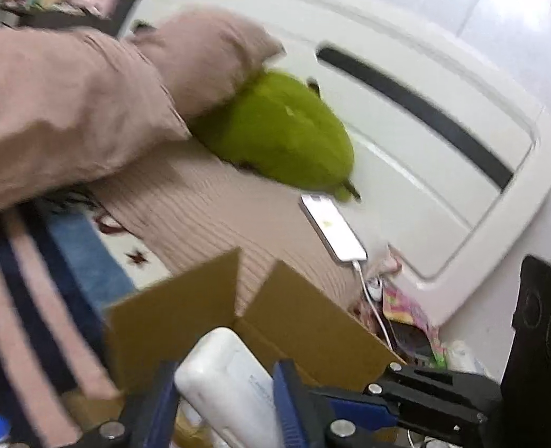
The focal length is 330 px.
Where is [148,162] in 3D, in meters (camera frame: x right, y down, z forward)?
(-0.208, -0.110, 0.514)

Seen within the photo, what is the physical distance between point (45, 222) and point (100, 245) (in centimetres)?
10.1

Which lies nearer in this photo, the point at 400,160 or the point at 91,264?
the point at 91,264

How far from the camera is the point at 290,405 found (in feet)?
0.283

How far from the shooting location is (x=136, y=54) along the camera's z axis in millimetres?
411

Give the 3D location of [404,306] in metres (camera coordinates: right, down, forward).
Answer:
(0.250, 0.146, 0.572)

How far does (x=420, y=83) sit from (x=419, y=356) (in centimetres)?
56.4

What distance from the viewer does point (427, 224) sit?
65.1cm

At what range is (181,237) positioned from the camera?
439 mm

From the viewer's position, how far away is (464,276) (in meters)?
0.612

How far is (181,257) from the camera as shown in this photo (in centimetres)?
42.9

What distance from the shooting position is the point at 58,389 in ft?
0.755

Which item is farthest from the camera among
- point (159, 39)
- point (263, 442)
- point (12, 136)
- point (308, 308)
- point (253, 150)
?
point (253, 150)

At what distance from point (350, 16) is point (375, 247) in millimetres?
580

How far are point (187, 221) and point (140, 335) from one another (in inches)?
11.16

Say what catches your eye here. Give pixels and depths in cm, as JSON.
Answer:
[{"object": "power bank", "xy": [228, 392], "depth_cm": 9.6}]

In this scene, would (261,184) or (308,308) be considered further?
(261,184)

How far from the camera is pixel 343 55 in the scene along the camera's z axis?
711 mm
